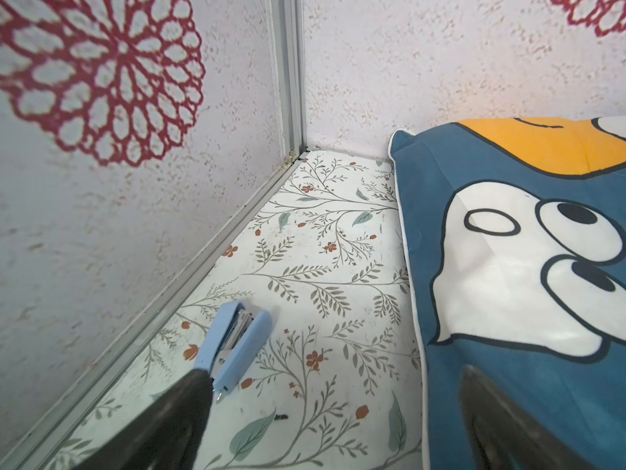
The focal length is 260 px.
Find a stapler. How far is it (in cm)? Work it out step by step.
Position in the image: (240, 330)
Edges: (206, 335), (251, 362)
Size in the image = sqrt((251 - 206)^2 + (362 - 335)^2) = 52 px
Physical size ≈ 3.8 cm
Distance = focal length * physical size / size in the image = 260 * 3.8 / 52 = 19.0 cm
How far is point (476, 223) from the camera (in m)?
0.20
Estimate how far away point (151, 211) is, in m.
0.27
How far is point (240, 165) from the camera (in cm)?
37.5
